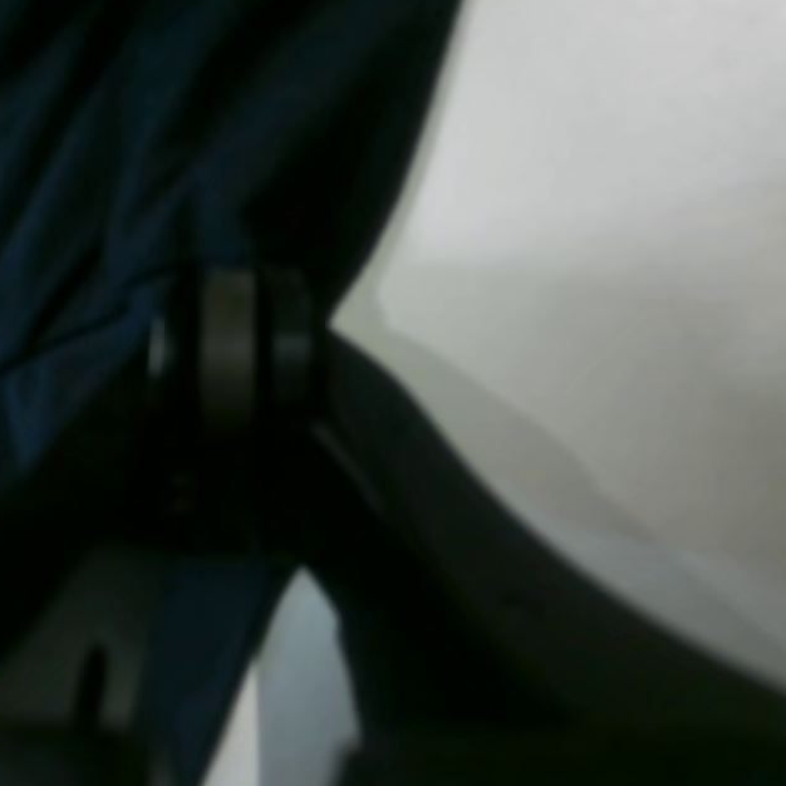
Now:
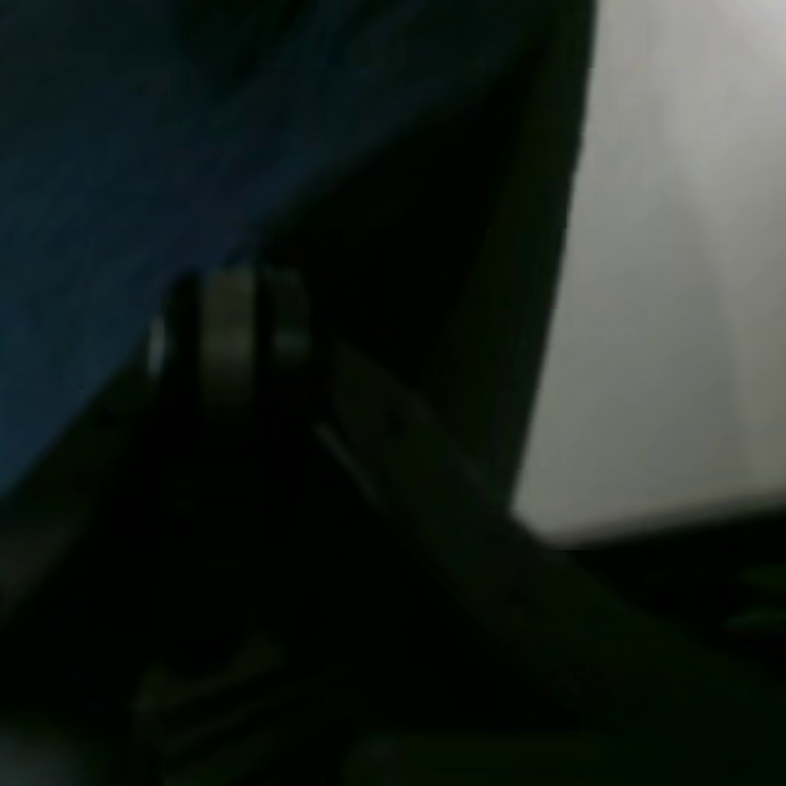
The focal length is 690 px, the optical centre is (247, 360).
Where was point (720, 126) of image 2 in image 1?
out of view
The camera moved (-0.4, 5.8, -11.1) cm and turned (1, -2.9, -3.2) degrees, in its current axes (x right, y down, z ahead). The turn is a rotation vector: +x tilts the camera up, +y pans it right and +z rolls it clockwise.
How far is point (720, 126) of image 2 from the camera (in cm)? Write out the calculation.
Match in image 1: out of view, so can't triangulate
Estimated depth ≈ 16.1 cm
